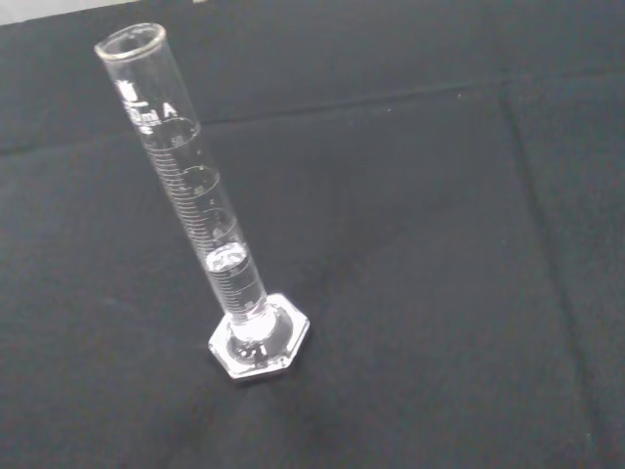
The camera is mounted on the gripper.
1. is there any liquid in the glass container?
yes, there is some
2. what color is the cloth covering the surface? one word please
black
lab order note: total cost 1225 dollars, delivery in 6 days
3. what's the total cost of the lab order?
1225 dollars
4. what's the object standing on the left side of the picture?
a graduated cylinder
5. Work out how far the graduated cylinder at (200, 215) is from the surface at (144, 181). No need to be exact.
approximately 25 centimetres
6. Tell which is farther away: the surface at (17, 278) or the graduated cylinder at (200, 215).
the surface at (17, 278)
